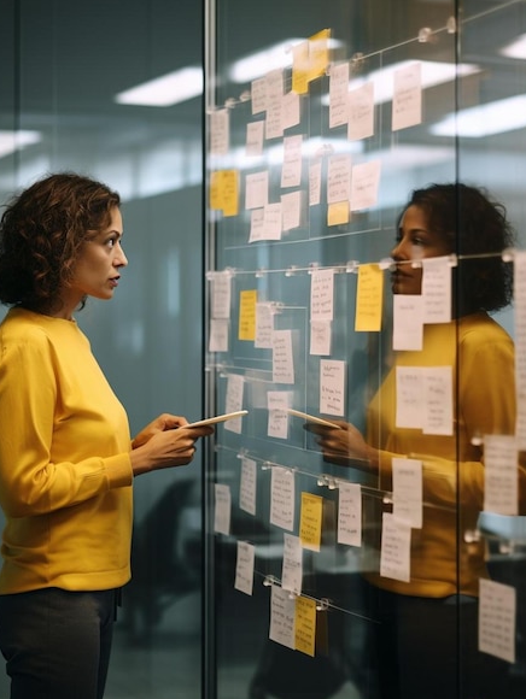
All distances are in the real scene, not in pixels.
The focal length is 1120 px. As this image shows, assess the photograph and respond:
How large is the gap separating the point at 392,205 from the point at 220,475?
110cm

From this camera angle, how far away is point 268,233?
9.56ft

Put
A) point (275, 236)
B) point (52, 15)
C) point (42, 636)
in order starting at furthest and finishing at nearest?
point (52, 15) > point (275, 236) > point (42, 636)

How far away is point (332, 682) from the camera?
2649 mm

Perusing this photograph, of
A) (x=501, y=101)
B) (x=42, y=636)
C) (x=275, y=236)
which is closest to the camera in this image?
(x=501, y=101)

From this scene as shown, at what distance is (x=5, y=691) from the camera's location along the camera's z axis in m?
3.41

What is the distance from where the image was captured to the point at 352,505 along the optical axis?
252 centimetres

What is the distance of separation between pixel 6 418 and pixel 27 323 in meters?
0.23

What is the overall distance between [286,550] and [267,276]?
71 centimetres

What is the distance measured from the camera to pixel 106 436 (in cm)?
252

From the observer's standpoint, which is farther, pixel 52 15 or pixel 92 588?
pixel 52 15

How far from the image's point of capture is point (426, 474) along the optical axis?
2276 millimetres

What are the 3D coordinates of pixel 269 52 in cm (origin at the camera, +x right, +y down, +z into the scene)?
(2, -78, 294)

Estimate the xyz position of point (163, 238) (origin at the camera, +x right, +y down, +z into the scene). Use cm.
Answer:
(-32, -35, 356)

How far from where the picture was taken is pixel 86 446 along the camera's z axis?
2.50 m

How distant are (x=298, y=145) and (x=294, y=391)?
0.61 m

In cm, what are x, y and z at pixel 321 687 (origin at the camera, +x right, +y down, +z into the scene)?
(14, 82, 270)

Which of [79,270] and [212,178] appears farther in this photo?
[212,178]

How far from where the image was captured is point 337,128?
259 centimetres

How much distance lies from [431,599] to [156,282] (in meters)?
1.61

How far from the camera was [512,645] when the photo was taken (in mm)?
2050

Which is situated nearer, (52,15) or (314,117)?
(314,117)

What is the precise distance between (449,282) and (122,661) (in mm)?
1904
